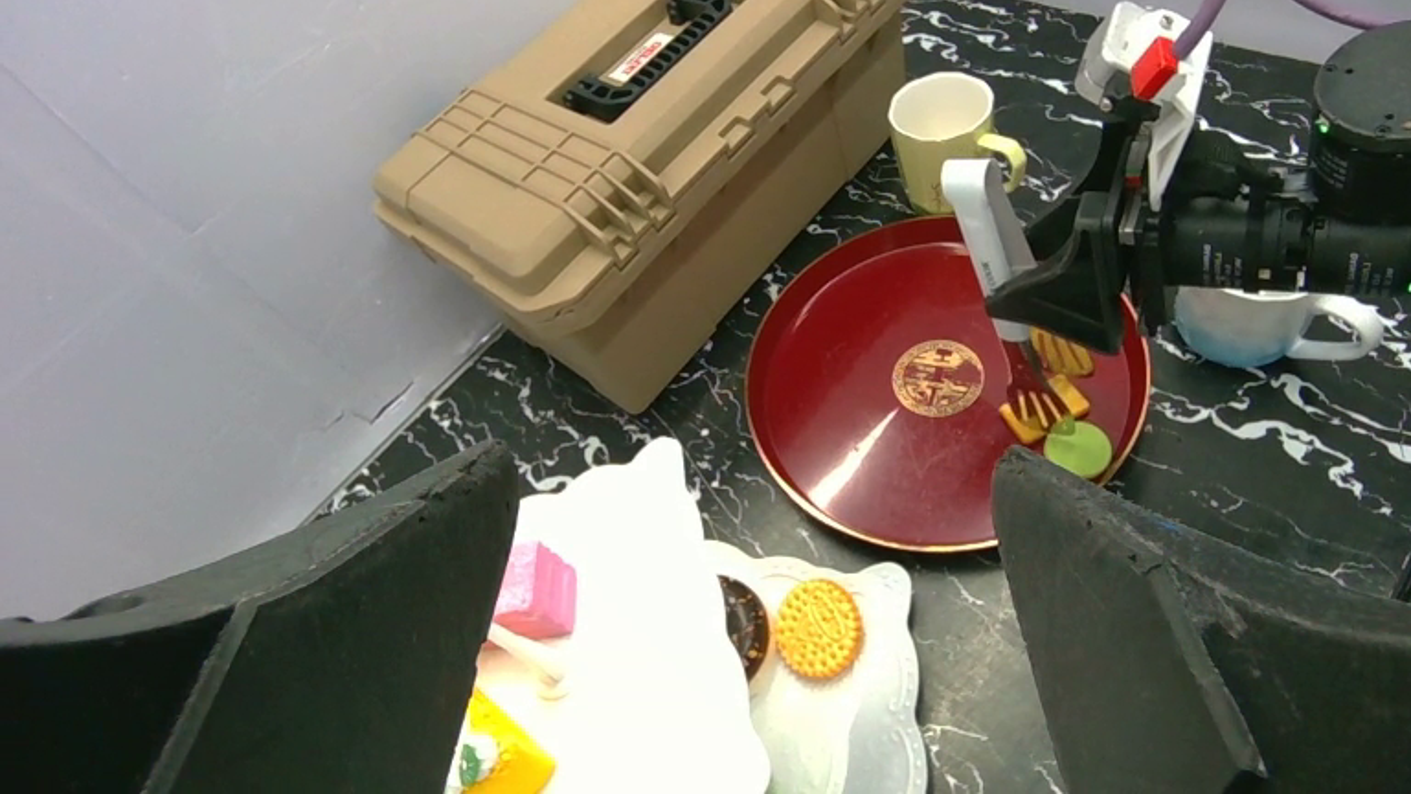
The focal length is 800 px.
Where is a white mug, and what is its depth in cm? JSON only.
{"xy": [1241, 326], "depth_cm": 53.0}
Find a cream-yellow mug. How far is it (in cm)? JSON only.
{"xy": [943, 103], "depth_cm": 64.1}
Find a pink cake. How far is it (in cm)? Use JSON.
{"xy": [533, 611], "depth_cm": 29.3}
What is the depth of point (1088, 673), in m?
0.106
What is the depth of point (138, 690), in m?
0.059
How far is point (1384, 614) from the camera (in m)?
0.071
